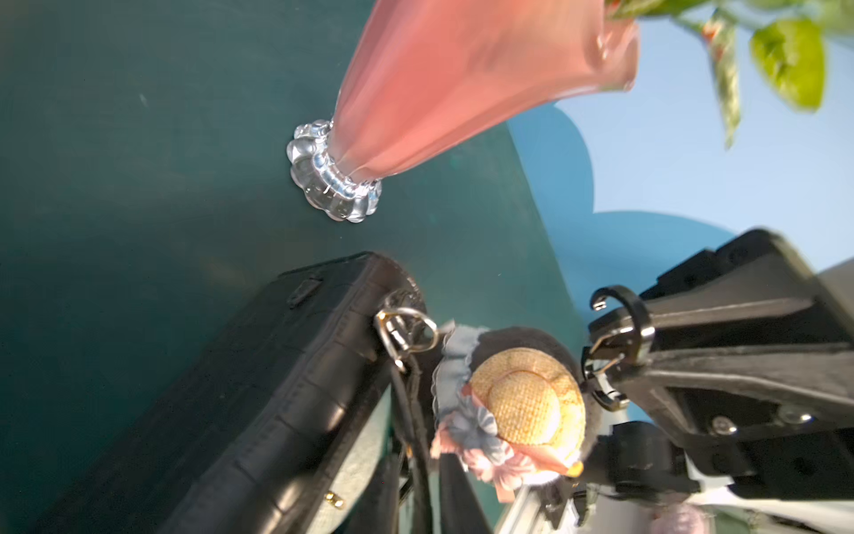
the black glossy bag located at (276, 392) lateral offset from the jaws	Left by 4.8 centimetres
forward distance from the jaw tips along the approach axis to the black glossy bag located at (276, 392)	0.8 centimetres
